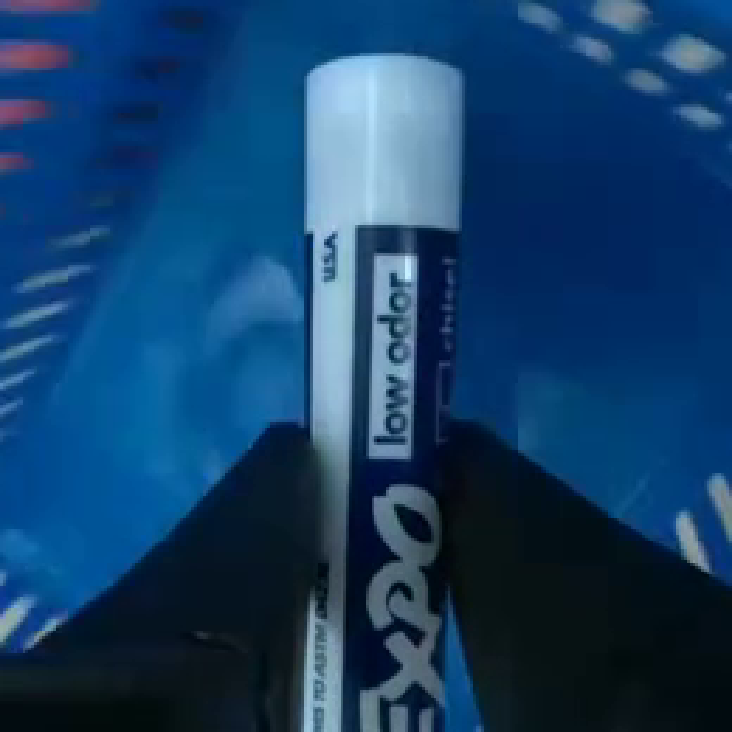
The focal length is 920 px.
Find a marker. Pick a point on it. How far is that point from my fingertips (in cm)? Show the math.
Where the fingertips would meet: at (383, 473), depth ≈ 11.0 cm
Marker: at (384, 102), depth ≈ 9.2 cm
Ahead = object depth − fingertip depth = 9.2 − 11.0 = -1.8 cm
Right of the fingertips ≈ -0.2 cm
Down from the fingertips ≈ -4.0 cm
Straight-line distance = √(ahead² + right² + down²) = √((-1.8)² + (-0.2)² + (-4.0)²) = 4.4 cm
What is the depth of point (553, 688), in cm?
7.0
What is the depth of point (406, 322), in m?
0.092
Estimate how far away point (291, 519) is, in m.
0.080
